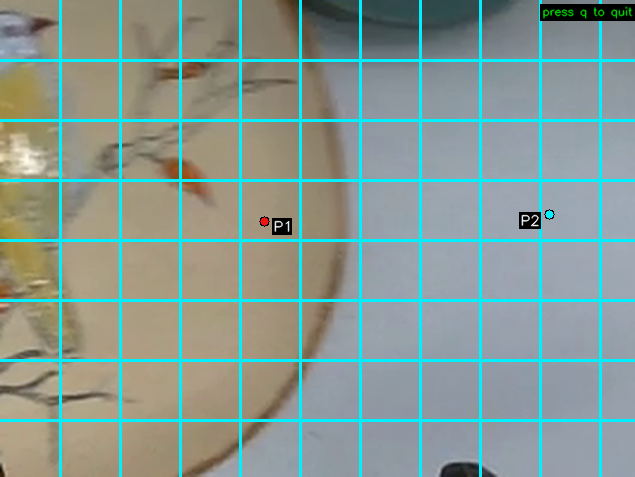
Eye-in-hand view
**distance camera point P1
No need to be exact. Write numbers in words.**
Thirty-two centimetres

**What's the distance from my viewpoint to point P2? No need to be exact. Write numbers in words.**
Forty-two centimetres

